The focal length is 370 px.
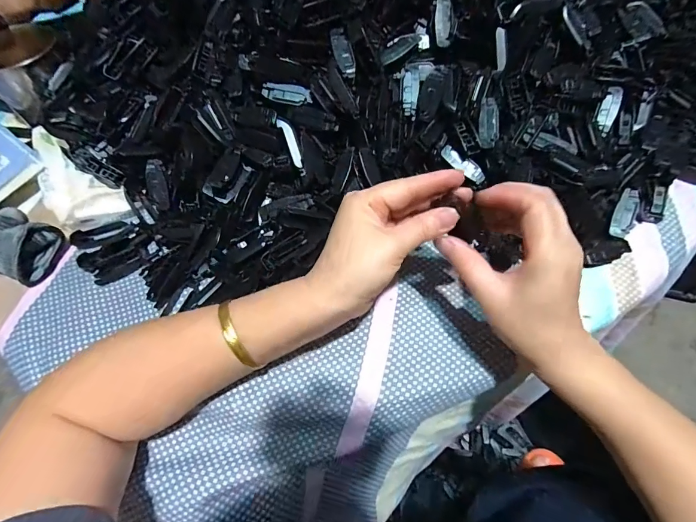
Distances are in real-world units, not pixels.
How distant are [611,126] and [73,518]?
49.9 cm

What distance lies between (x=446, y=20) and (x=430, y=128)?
10.2 cm

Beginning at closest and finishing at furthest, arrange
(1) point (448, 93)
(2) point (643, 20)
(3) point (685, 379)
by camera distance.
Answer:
(1) point (448, 93) < (2) point (643, 20) < (3) point (685, 379)

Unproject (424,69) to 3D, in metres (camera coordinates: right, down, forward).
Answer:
(0.072, -0.179, 0.341)

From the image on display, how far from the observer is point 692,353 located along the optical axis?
1118 millimetres

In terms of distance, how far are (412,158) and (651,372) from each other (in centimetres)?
121.2

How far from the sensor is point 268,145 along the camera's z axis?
1.124ft

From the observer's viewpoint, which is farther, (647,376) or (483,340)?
(647,376)

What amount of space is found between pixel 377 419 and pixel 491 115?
0.291 meters

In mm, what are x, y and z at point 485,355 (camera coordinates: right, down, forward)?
(114, 79, 304)

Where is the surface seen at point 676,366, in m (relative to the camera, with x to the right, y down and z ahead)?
(0.992, 0.317, 1.104)

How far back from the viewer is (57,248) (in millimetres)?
366

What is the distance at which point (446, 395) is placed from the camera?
29.6cm

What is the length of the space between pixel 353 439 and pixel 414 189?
0.662 feet

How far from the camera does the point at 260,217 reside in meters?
0.337

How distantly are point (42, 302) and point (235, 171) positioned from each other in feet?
0.720

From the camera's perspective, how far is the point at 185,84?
36.8 cm

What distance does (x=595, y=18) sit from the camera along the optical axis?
0.342 meters

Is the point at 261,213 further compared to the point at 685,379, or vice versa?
the point at 685,379

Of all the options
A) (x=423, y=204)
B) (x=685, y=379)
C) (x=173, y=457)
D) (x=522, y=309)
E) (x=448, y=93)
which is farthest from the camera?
(x=685, y=379)

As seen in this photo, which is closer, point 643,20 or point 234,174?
point 234,174

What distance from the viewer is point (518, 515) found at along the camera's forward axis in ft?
1.159

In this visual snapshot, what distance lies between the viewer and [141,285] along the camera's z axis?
34.6 cm
